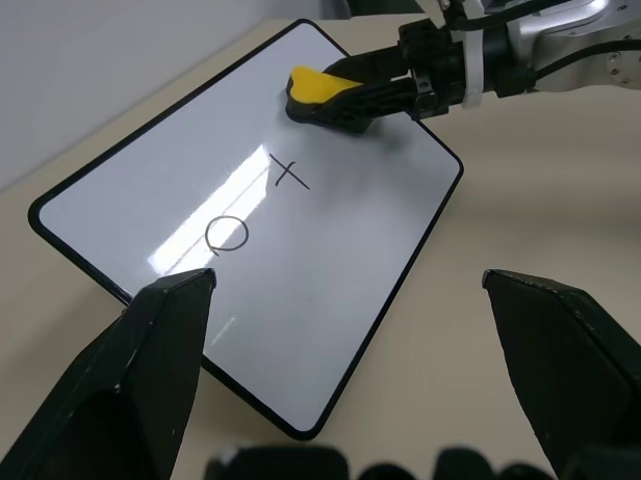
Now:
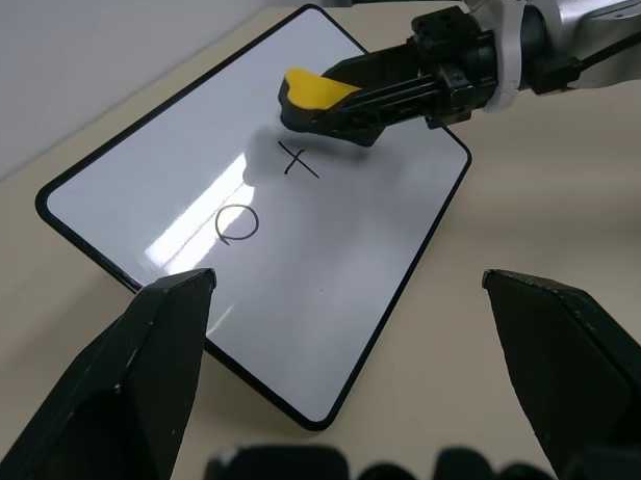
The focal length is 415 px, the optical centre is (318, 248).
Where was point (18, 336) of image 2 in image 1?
[11, 347]
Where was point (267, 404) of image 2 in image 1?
[259, 414]
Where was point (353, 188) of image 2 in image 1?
[343, 199]
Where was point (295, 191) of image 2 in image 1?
[285, 202]
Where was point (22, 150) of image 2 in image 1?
[18, 162]
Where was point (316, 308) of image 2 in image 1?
[307, 317]
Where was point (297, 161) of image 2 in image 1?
[287, 173]
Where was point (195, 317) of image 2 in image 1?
on the gripper
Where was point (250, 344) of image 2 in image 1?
[240, 354]
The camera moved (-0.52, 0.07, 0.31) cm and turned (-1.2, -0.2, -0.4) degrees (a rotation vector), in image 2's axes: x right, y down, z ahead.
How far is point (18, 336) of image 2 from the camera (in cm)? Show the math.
Same point in image 1: (11, 347)
Lens distortion: small
With the camera's turn undone = (11, 347) rotated by (1.2, 0.2, 0.4) degrees = (14, 335)
Shift in x = 14 - 18 = -4 px, too small to triangulate
Depth by eye ≈ 32.4 cm
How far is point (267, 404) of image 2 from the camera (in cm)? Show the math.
Same point in image 1: (259, 414)
Lens distortion: small
With the camera's turn undone = (259, 414) rotated by (1.2, 0.2, 0.4) degrees = (260, 404)
Shift in x = 260 - 267 = -7 px, too small to triangulate
Depth by eye ≈ 25.4 cm
